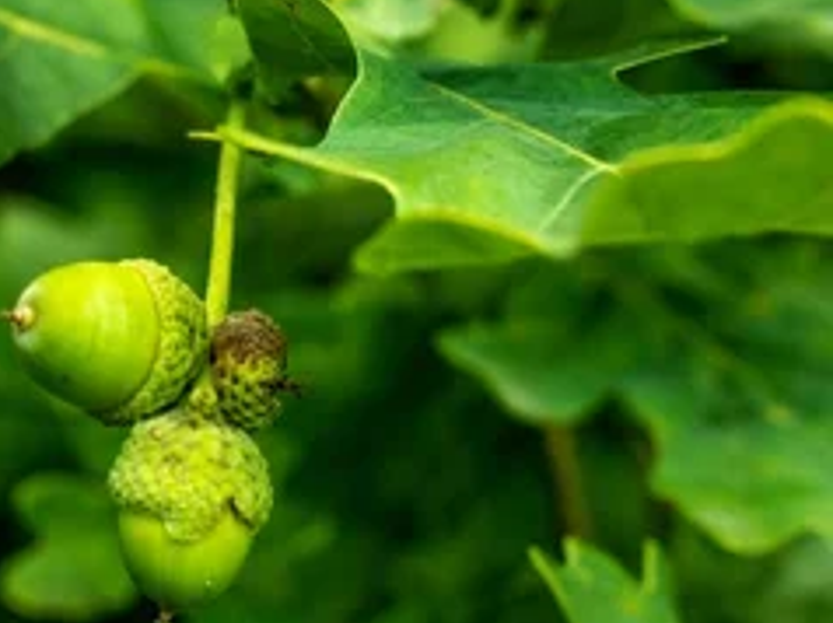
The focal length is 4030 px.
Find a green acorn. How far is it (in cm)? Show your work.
Location: (110, 337)
Edge pixels: (5, 316), (204, 351)
Span in pixels = sqrt((204 - 5)^2 + (351 - 316)^2) = 202 px
Physical span: about 2.2 cm
Distance = focal length * physical span / span in pixels = 4030 * 2.2 / 202 = 43.9 cm
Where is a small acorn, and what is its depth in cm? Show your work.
Location: (187, 505)
Edge pixels: (166, 621), (197, 411)
Span in pixels = sqrt((197 - 166)^2 + (621 - 411)^2) = 212 px
Physical span: about 2.3 cm
Distance = focal length * physical span / span in pixels = 4030 * 2.3 / 212 = 43.7 cm
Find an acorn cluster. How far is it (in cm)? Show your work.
Location: (162, 414)
Edge pixels: (99, 264), (232, 579)
Span in pixels = sqrt((232 - 99)^2 + (579 - 264)^2) = 342 px
Physical span: about 3.8 cm
Distance = focal length * physical span / span in pixels = 4030 * 3.8 / 342 = 44.8 cm
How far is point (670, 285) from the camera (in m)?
0.599
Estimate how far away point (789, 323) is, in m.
0.587
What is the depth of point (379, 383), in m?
0.601
